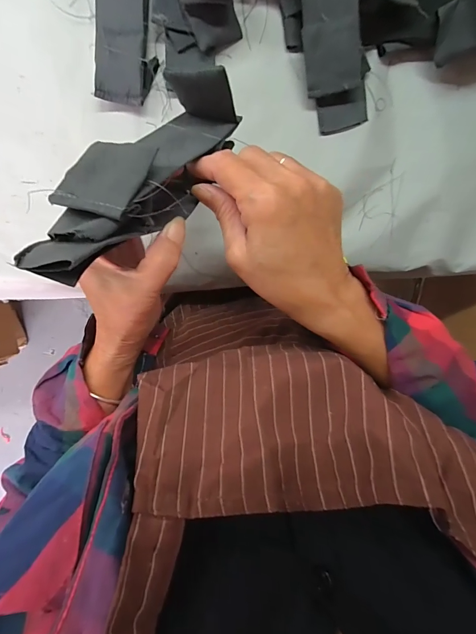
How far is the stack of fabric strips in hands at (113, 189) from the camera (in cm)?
19.1
